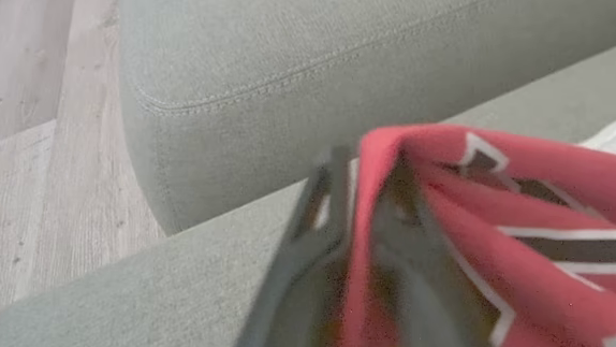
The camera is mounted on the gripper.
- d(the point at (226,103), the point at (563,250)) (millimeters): 341
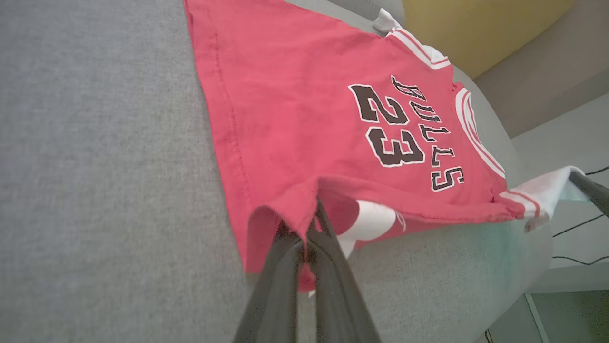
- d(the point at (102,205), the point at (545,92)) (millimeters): 1004
